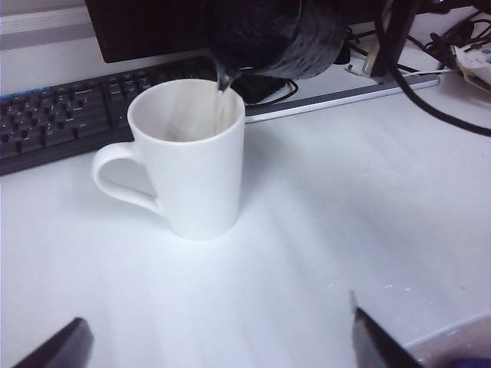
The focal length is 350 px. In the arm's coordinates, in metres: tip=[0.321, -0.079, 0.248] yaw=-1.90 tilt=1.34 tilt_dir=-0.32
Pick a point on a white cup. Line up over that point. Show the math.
White cup: at (189, 151)
Spot straight below the gripper: below the picture
Error right in the picture ≈ -0.035 m
Error up in the picture ≈ 0.146 m
Picture right, in the arm's axes = (cos(yaw), sin(yaw)) = (cos(-1.90), sin(-1.90)) = (-0.323, -0.946)
Picture up, in the arm's axes = (-sin(yaw), cos(yaw)) = (0.946, -0.323)
Move = error right × picture right + error up × picture up = -0.035 × (-0.323, -0.946) + 0.146 × (0.946, -0.323) = (0.149, -0.014) m
New position = tip + move = (0.321, -0.079) + (0.149, -0.014) = (0.470, -0.093) m
Distance to move = √(0.149² + (-0.014)²) = 0.150 m
Lined up to begin with (within 0.02 m)? 0.150 ≥ 0.02, so no
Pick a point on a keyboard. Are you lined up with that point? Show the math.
Keyboard: at (54, 123)
Spot straight below the gripper: below the picture
Error right in the picture ≈ -0.224 m
Error up in the picture ≈ 0.299 m
Picture right, in the arm's axes = (cos(yaw), sin(yaw)) = (cos(-1.90), sin(-1.90)) = (-0.323, -0.946)
Picture up, in the arm's axes = (-sin(yaw), cos(yaw)) = (0.946, -0.323)
Move = error right × picture right + error up × picture up = -0.224 × (-0.323, -0.946) + 0.299 × (0.946, -0.323) = (0.355, 0.115) m
New position = tip + move = (0.321, -0.079) + (0.355, 0.115) = (0.676, 0.036) m
Distance to move = √(0.355² + 0.115²) = 0.373 m
Lined up (within 0.02 m)? 0.373 ≥ 0.02, so no
